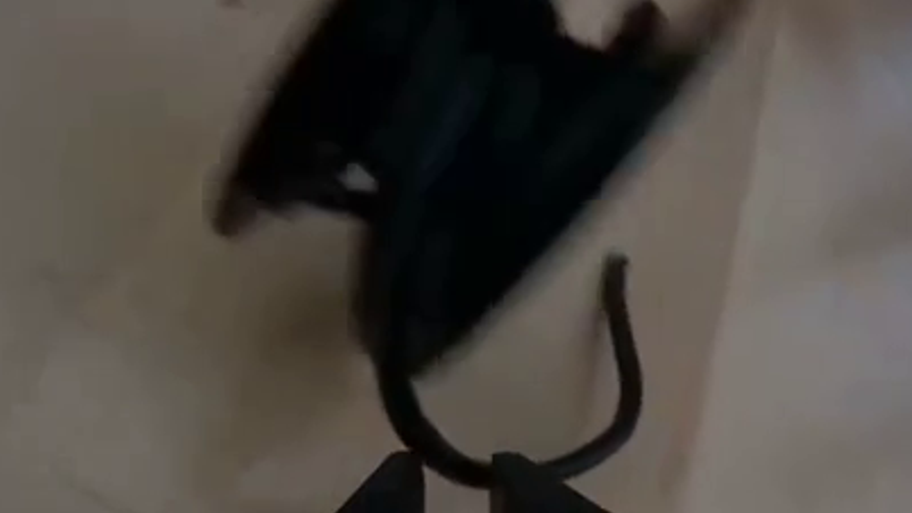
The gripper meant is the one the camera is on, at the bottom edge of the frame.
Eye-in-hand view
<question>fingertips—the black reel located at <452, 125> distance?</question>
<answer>52 mm</answer>
